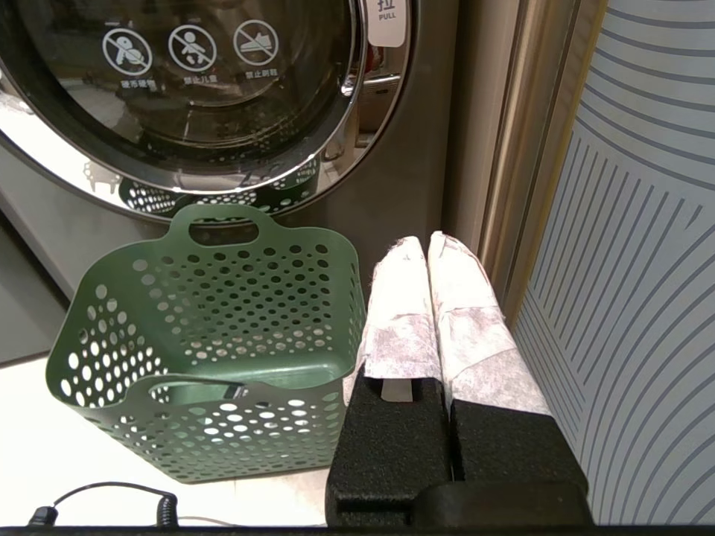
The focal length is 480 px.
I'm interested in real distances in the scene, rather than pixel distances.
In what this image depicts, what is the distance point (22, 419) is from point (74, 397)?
0.373 metres

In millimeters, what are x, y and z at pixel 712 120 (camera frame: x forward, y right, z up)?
(215, 167, 69)

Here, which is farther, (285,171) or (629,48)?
(285,171)

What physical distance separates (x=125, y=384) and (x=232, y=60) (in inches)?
19.12

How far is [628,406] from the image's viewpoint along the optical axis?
12.60 inches

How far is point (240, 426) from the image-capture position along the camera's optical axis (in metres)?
0.596

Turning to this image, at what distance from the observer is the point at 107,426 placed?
55.6cm

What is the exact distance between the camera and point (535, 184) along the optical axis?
38.5cm

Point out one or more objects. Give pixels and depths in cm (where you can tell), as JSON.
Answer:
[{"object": "black cable", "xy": [110, 485]}, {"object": "basket", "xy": [205, 312], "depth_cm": 81.3}]

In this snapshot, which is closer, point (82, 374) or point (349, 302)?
point (82, 374)

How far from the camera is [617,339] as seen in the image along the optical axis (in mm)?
324

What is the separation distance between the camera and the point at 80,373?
24.72 inches

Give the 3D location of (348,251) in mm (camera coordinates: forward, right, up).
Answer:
(703, -12, 24)

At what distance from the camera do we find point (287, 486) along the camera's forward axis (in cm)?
75.4

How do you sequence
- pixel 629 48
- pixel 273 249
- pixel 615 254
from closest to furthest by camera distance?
pixel 629 48 → pixel 615 254 → pixel 273 249

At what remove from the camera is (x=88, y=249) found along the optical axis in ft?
2.500

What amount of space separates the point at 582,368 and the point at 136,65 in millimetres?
582

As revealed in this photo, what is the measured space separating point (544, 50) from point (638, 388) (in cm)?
23.8
